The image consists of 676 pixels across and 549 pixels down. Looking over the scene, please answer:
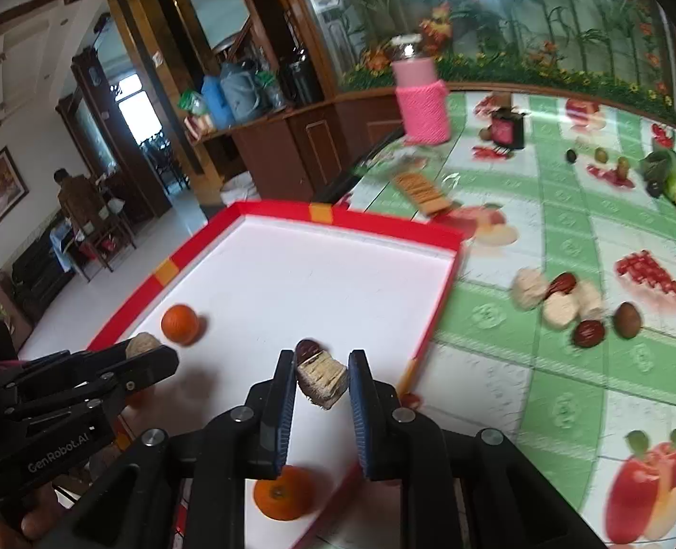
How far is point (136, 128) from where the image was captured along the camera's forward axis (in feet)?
10.552

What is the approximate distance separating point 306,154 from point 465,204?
1.257m

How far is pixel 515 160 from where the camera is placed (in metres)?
0.336

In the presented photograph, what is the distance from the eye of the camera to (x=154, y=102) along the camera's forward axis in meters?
1.565

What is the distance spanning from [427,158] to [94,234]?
10.287 feet

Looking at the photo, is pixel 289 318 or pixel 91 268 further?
pixel 91 268

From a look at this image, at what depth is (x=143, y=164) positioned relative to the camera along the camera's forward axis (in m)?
2.793

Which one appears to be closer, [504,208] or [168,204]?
[504,208]

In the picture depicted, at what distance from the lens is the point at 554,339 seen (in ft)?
0.501

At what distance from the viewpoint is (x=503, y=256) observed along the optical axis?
0.218 metres

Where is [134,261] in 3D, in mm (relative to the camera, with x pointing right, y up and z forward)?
(-1961, 149, 2348)

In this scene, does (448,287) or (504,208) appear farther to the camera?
(504,208)

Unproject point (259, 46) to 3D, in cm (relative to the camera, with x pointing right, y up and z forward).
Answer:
(-41.0, 128.1, 122.5)

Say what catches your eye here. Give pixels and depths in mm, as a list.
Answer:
- green fruit-print tablecloth [562,372]: 134 mm
- layered tan chunk [321,380]: 107 mm

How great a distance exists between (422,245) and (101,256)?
132.66 inches

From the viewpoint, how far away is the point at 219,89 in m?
1.283

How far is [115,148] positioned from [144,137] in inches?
44.28

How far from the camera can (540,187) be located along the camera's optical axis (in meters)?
0.277
